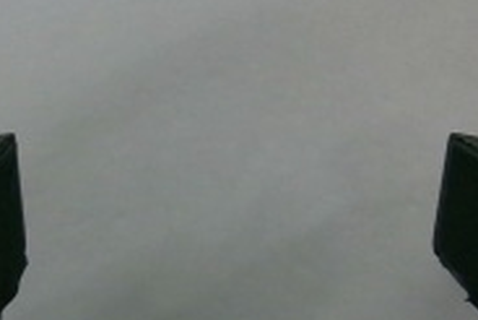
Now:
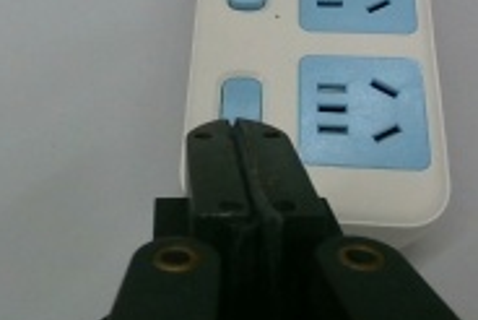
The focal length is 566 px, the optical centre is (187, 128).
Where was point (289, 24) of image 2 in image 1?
out of view
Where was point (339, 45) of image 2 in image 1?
out of view
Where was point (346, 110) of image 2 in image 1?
out of view
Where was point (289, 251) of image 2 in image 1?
on the gripper
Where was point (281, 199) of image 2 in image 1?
on the gripper
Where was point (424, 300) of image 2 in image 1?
on the gripper
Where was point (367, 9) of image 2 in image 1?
out of view
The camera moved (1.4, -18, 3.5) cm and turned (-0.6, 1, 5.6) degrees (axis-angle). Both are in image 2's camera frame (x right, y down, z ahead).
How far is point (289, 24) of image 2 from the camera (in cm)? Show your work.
In image 1: out of view, so can't triangulate
Depth ~ 17.2 cm
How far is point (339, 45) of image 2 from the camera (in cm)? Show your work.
In image 1: out of view, so can't triangulate
Depth ~ 16.7 cm
